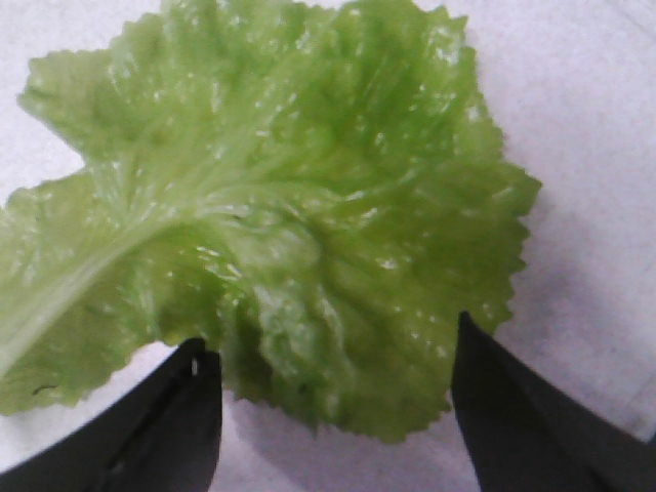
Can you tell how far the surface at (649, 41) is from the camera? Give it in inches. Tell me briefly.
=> The distance from the camera to the surface at (649, 41) is 5.4in.
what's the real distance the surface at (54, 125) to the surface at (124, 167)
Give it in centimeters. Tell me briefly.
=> The vector from the surface at (54, 125) to the surface at (124, 167) has a length of 2.0cm.
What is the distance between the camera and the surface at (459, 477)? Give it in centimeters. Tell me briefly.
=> The surface at (459, 477) is at a depth of 13.5cm.
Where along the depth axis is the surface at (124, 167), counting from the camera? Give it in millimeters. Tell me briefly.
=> From the lens, the surface at (124, 167) is about 120mm away.
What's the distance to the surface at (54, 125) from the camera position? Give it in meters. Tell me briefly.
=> The camera sees the surface at (54, 125) at a depth of 0.121m.
